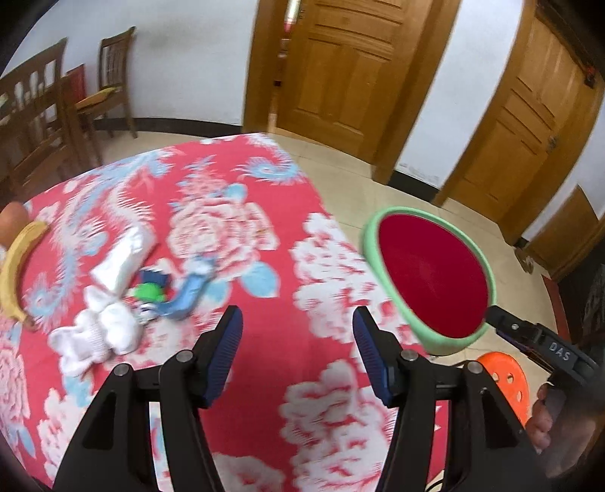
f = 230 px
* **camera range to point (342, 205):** 118 centimetres.
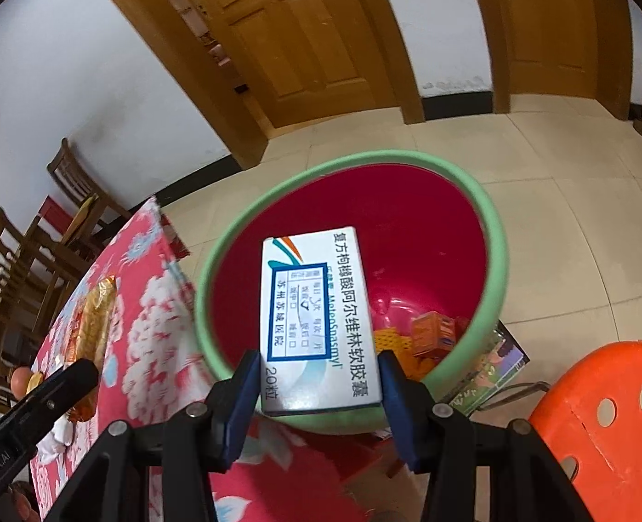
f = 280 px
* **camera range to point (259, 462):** 14 centimetres.
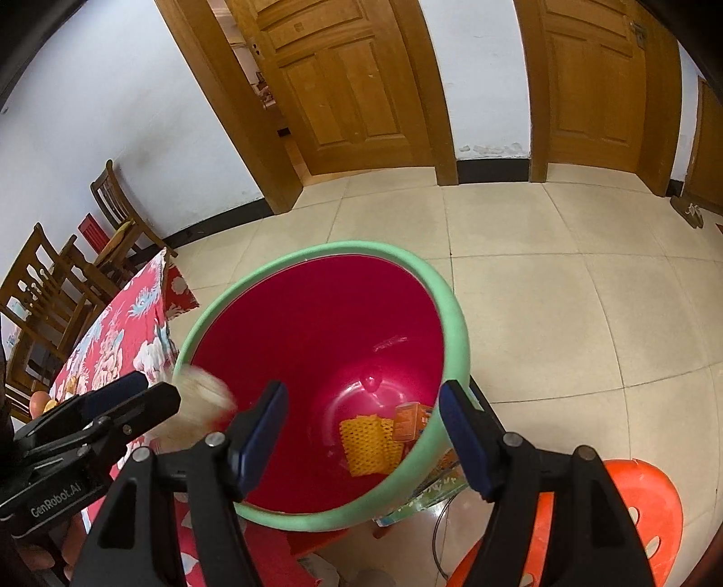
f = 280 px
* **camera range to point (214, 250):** 147 centimetres.
